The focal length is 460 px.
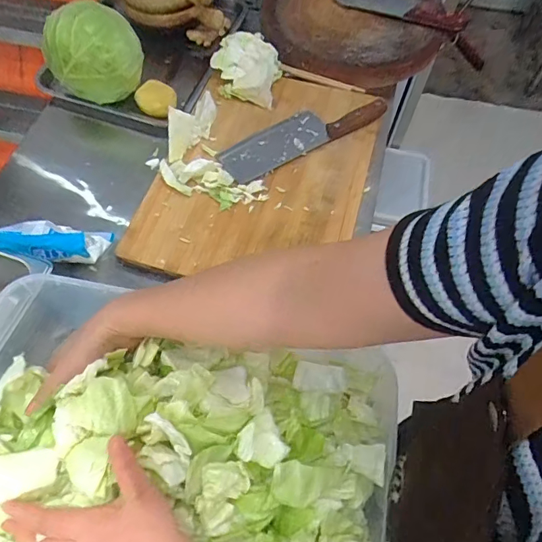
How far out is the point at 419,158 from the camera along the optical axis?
162.8 cm

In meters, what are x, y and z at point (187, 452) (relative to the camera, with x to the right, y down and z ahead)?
(-0.072, 0.158, 0.394)

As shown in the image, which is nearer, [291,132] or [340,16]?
[291,132]

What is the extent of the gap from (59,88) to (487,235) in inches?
31.91

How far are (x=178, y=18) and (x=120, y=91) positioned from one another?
23.8cm

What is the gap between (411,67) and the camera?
0.931 meters

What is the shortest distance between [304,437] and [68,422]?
215mm

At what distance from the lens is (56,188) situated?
1525mm

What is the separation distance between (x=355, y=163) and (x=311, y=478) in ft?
1.679

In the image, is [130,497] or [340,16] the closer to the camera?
[130,497]

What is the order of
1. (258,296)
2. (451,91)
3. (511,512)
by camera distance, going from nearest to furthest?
(511,512) → (258,296) → (451,91)

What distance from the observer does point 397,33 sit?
0.896 metres

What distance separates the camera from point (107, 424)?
40.1 centimetres

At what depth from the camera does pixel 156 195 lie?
0.702 meters

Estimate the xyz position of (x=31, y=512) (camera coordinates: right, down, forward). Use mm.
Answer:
(-199, 201, 374)

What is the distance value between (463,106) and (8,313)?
2.169 metres

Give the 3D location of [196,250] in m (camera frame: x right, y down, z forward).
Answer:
(-0.108, -0.029, 0.654)

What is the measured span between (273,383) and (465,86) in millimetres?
2611

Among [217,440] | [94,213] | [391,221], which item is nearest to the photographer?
[217,440]

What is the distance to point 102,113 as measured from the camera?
813mm

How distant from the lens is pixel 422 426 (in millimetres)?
340

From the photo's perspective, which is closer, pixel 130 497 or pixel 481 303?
pixel 481 303

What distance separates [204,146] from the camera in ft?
2.465
